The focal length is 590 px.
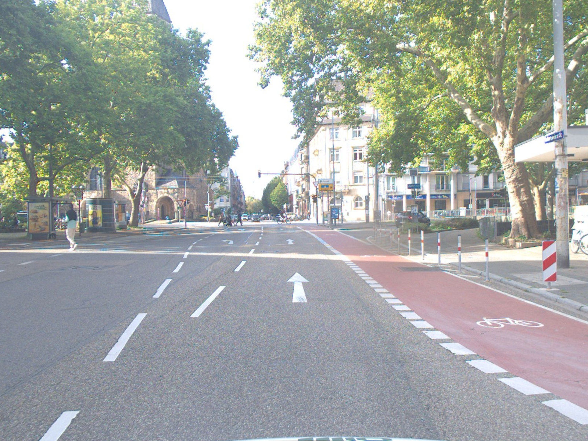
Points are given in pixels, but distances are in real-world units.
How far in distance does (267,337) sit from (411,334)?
1.81 m

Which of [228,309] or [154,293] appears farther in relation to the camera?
[154,293]

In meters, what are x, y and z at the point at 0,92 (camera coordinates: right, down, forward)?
(-14.27, -5.95, 29.30)

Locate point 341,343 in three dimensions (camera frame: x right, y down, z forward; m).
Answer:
(0.56, 1.37, 6.91)

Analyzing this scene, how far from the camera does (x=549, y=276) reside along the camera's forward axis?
36.6ft

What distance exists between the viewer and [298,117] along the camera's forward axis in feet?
89.9

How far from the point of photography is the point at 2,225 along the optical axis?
51.9 m

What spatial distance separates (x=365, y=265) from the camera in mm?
16723

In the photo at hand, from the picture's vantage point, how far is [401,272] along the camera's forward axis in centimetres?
1492

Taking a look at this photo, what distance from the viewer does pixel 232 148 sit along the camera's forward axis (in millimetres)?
65284

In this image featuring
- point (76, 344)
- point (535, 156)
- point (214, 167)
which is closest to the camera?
point (76, 344)

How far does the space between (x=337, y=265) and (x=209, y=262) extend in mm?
3827

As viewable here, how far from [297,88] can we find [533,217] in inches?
531

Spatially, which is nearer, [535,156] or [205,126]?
[535,156]

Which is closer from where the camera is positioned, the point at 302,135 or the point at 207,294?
the point at 207,294

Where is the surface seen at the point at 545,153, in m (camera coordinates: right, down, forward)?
(7.64, -1.95, 17.79)

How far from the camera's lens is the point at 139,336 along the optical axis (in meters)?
7.20

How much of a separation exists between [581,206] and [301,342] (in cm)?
1581

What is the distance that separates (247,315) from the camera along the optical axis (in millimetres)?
8772

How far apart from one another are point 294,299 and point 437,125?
20.9 meters

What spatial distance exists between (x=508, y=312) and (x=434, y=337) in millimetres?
2423

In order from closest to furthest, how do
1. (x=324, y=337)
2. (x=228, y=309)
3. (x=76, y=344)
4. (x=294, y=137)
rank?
(x=76, y=344)
(x=324, y=337)
(x=228, y=309)
(x=294, y=137)

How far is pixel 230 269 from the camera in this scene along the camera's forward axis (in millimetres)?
15880
